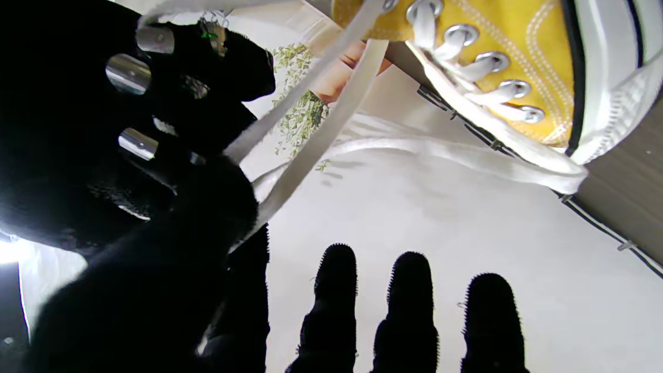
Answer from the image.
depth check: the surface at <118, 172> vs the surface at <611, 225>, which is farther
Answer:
the surface at <611, 225>
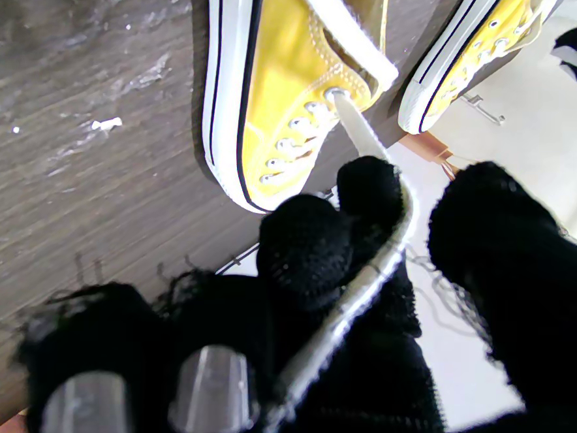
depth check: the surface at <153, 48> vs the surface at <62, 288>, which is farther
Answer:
the surface at <62, 288>
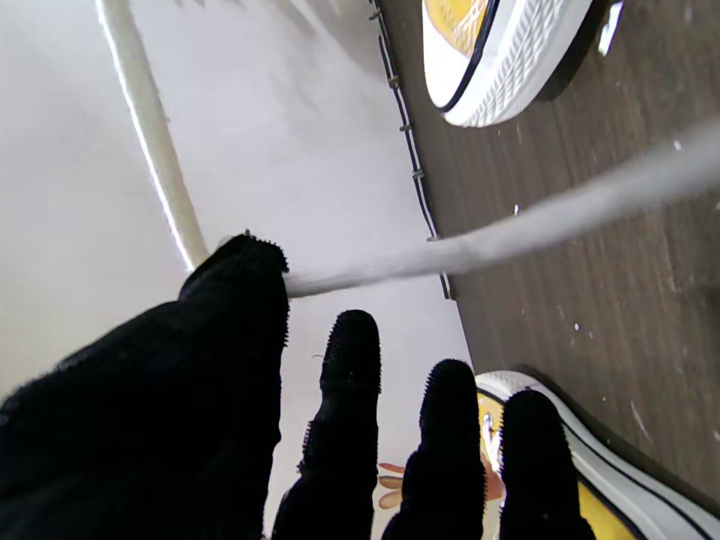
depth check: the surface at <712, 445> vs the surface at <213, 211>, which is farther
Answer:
the surface at <213, 211>
